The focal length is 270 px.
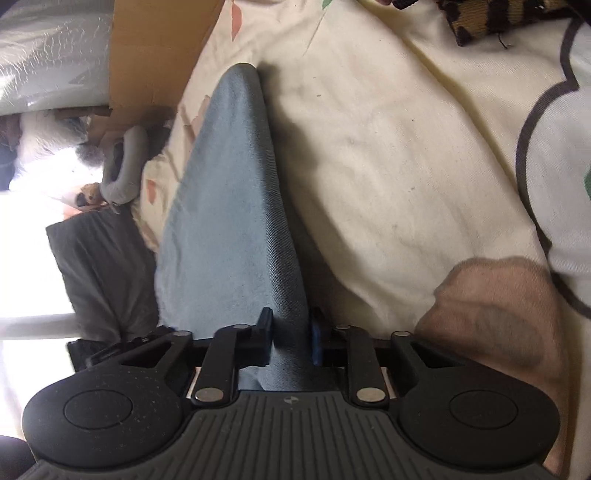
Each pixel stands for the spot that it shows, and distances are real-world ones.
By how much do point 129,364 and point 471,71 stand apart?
0.156 meters

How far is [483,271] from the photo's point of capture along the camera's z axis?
8.4 cm

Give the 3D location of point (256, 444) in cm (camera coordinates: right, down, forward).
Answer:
(-0.7, 3.7, 4.4)

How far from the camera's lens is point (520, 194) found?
6.9cm

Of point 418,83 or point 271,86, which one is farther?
point 271,86

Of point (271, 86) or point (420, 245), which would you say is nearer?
point (420, 245)

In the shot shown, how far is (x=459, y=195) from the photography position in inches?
3.54

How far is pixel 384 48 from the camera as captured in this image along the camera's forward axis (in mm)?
102

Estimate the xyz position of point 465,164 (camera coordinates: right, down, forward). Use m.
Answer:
(0.065, -0.033, 0.085)

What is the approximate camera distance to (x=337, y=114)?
142 millimetres

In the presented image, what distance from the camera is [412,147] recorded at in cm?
10.5

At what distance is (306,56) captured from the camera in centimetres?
16.1

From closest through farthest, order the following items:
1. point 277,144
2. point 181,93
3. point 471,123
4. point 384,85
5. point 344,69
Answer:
1. point 471,123
2. point 384,85
3. point 344,69
4. point 277,144
5. point 181,93

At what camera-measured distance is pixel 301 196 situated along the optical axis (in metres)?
0.179

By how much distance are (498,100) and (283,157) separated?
0.146m

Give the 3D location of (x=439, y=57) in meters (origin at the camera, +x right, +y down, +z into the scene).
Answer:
(0.060, -0.080, 0.080)

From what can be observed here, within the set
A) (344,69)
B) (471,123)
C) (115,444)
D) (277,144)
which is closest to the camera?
(115,444)

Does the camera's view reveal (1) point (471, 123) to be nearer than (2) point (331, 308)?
Yes

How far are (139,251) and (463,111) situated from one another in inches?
39.54

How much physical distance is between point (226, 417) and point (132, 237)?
98.3 centimetres

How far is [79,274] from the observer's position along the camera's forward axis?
0.792 metres

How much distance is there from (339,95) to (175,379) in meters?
0.156

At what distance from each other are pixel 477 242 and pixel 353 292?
7.6 centimetres
